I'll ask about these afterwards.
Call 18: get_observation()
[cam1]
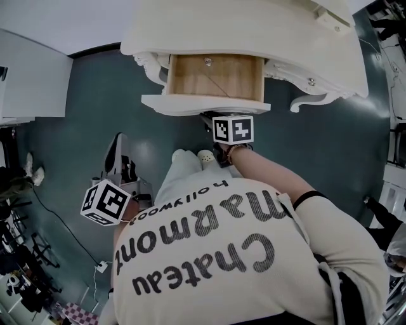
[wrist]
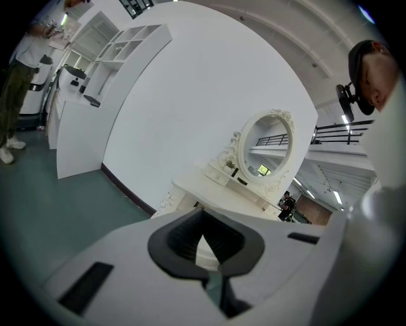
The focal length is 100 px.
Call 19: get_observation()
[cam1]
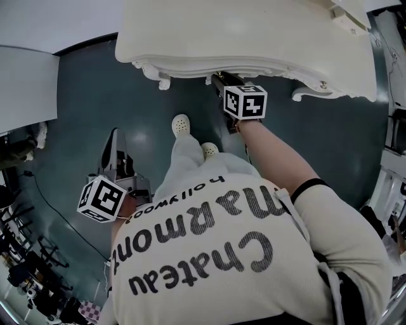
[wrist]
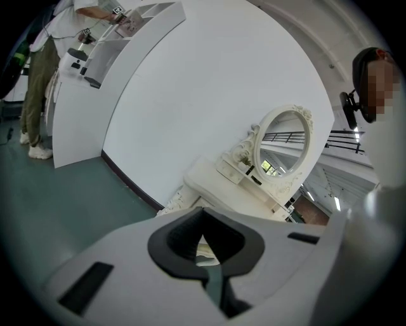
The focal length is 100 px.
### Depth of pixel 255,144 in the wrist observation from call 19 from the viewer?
62.0 centimetres

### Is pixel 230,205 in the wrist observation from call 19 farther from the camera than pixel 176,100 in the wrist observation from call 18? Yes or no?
no

